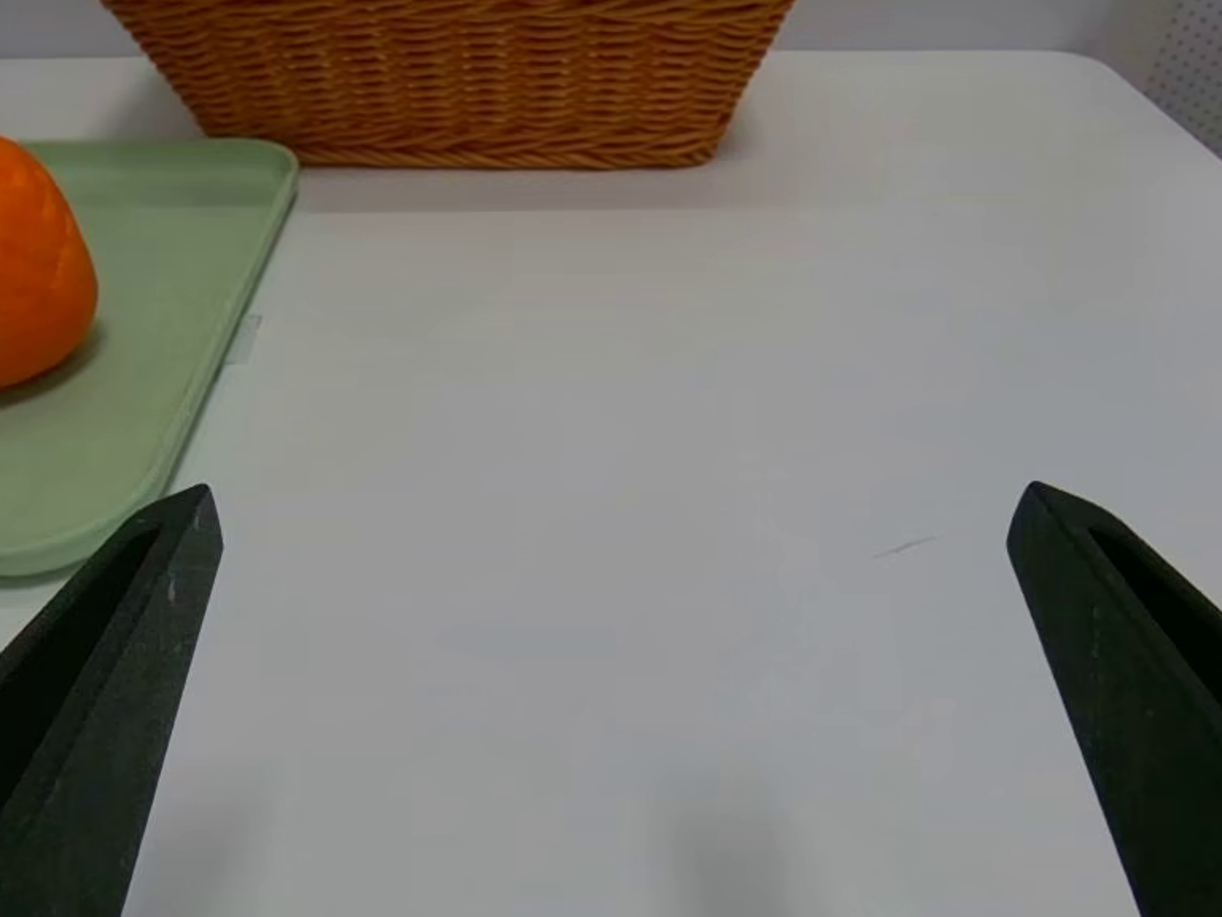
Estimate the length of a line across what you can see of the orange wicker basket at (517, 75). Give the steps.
True size ≈ 24.1 cm
Opposite edges: (164, 75), (751, 75)
Apparent size = 751 - 164 = 587 px
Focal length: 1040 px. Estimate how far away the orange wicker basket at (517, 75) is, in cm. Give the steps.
Distance from the camera = focal length · true size / apparent size = 1040 · 24.1 / 587 = 42.7 cm
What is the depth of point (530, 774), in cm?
21.6
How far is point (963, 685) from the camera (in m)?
0.233
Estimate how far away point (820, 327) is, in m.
0.355
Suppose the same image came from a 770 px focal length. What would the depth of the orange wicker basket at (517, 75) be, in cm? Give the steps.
Distance from the camera = focal length · true size / apparent size = 770 · 24.1 / 587 = 31.6 cm
